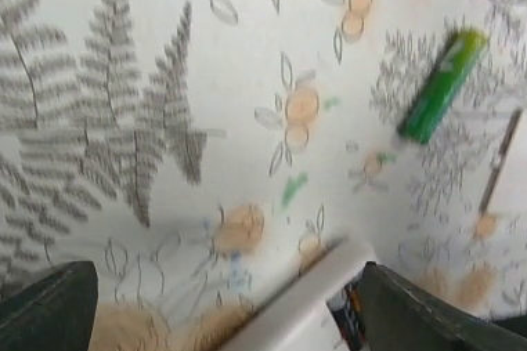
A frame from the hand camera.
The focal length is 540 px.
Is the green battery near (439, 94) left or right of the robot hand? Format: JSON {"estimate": "right"}
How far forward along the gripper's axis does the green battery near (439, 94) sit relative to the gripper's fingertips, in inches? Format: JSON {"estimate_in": 2.7}
